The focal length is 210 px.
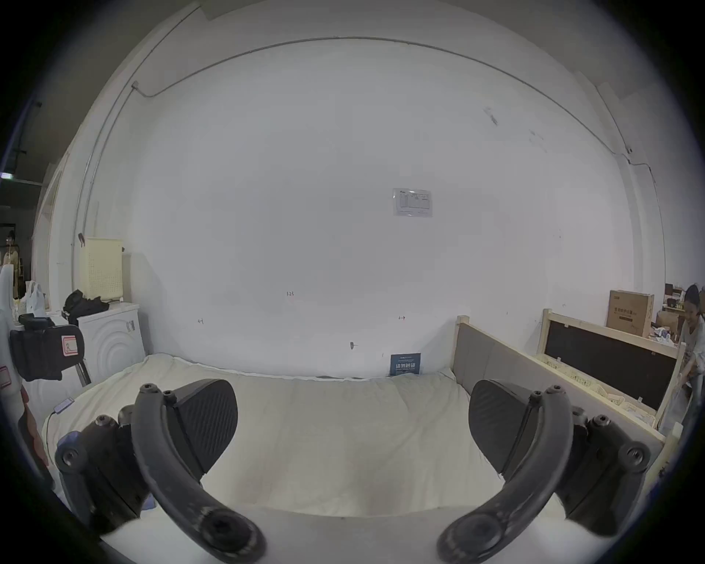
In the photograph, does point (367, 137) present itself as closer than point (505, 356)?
No

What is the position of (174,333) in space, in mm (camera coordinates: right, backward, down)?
(-1244, -1089, 358)

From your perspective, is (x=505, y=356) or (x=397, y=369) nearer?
(x=505, y=356)

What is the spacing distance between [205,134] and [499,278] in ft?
7.242

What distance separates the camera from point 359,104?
1005 millimetres

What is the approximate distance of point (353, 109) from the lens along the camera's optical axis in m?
1.008

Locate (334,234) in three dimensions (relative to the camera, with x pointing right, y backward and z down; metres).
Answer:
(-0.095, -1.068, -0.248)

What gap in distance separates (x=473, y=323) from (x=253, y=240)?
1.364m

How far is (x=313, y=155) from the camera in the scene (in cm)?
103.1

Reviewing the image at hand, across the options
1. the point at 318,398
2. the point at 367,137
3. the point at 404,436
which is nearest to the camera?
the point at 404,436

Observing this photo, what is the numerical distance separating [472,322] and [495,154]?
1159 millimetres

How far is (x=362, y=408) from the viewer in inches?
30.74

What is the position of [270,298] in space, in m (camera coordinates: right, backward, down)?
(-0.445, -1.081, 0.086)

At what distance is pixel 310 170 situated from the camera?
1.038 meters

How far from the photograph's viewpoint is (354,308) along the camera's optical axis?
1096mm

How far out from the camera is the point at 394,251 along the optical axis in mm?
1080

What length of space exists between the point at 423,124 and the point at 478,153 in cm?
41.3

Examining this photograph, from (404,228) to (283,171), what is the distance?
0.750 metres

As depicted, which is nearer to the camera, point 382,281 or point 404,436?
point 404,436

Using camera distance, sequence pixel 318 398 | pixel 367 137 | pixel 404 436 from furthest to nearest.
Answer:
pixel 367 137 > pixel 318 398 > pixel 404 436

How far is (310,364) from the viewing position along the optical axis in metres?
1.106

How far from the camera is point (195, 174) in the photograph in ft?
3.309

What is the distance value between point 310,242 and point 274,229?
8.59 inches
